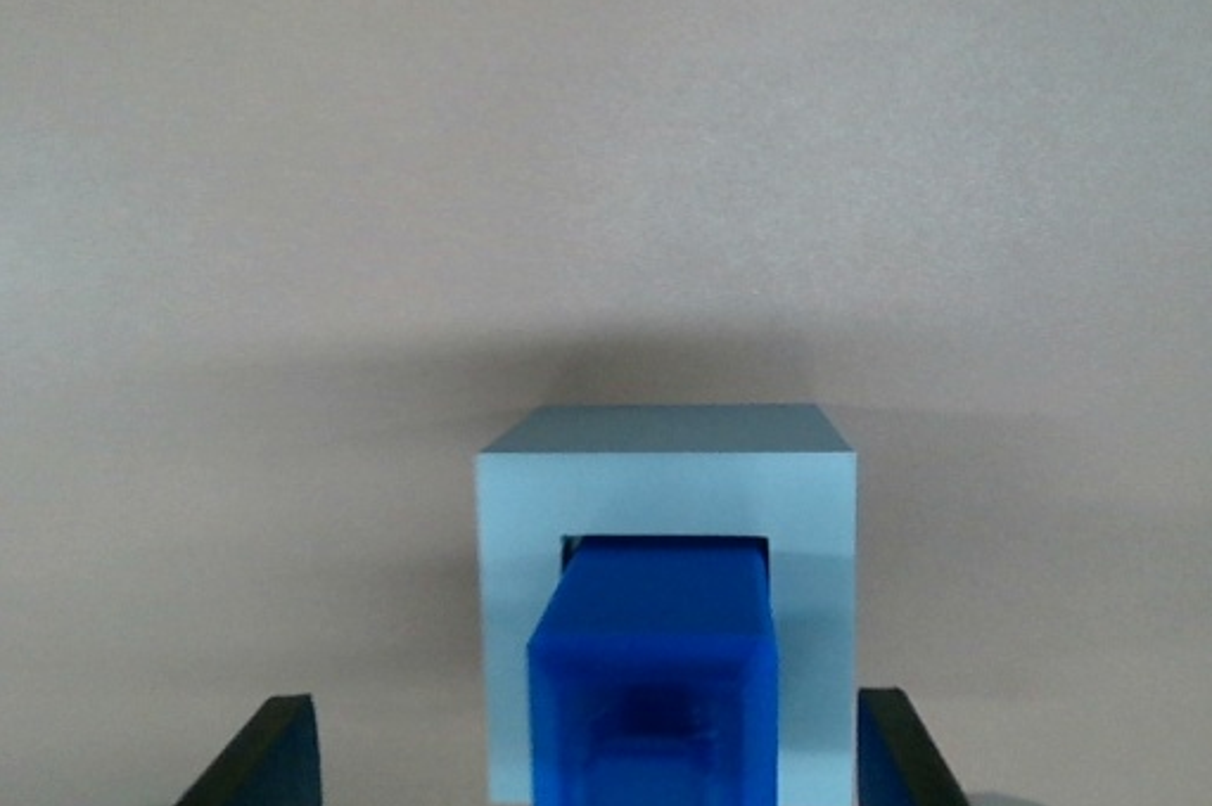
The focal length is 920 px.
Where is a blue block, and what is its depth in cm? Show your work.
Position in the image: (651, 653)
Edge pixels: (532, 705), (776, 705)
Span in pixels = 776 - 532 = 244 px
Physical span: about 4.5 cm
Distance = focal length * physical span / span in pixels = 920 * 4.5 / 244 = 17.0 cm
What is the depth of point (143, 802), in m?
0.320
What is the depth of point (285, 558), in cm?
30.7
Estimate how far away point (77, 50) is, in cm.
29.1
